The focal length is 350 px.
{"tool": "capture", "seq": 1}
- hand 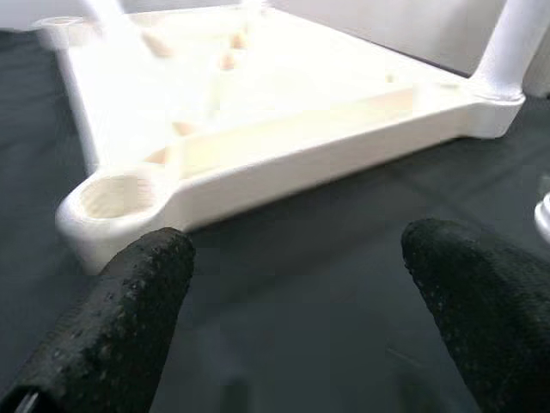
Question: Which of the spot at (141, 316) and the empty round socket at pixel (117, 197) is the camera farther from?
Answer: The empty round socket at pixel (117, 197) is further.

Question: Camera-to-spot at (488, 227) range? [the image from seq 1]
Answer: Looks like 8.8 inches.

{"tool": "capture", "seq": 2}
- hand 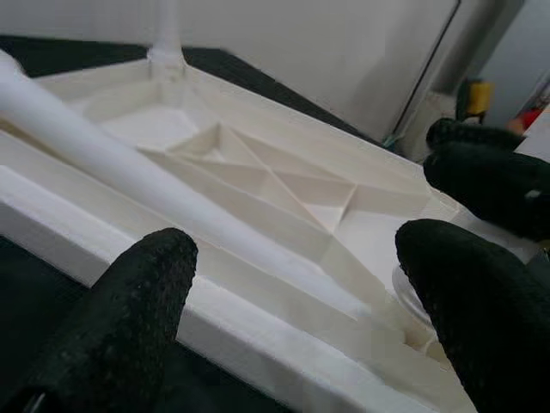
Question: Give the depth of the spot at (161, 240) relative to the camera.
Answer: Approximately 3.5 inches.

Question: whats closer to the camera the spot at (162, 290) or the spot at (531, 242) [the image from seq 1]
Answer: It's the spot at (162, 290).

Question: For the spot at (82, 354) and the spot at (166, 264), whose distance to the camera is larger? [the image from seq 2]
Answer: Probably the spot at (166, 264).

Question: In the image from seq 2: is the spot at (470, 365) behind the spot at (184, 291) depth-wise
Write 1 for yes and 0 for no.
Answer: 0

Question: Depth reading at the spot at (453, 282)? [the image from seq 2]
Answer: 3.0 inches from the camera.

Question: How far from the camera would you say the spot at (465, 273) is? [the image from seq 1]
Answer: It's roughly 2.9 inches from the lens.

